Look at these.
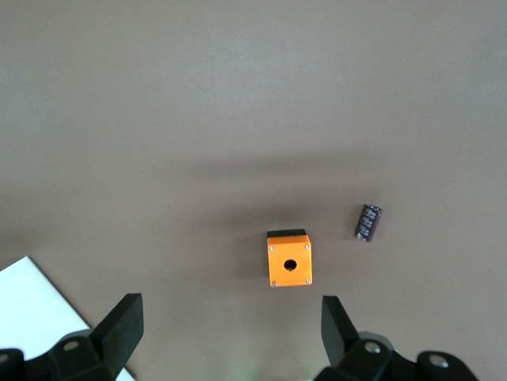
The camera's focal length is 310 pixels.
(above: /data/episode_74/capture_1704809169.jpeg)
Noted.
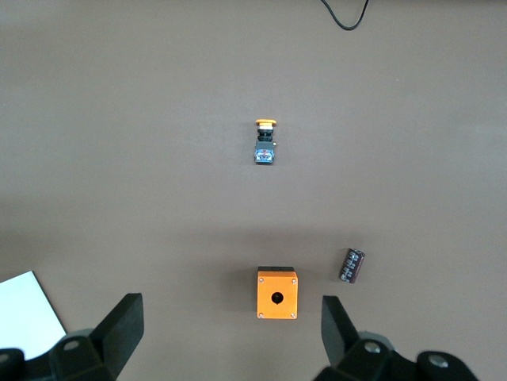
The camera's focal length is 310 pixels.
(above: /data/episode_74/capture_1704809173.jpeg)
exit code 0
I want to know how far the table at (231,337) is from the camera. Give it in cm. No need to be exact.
62cm
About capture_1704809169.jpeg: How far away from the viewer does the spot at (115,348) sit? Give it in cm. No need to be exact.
12cm
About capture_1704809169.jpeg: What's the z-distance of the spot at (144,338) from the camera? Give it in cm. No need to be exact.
63cm
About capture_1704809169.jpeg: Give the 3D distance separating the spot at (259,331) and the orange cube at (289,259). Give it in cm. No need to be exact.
21cm
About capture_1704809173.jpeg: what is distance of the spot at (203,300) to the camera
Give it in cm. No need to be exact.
62cm
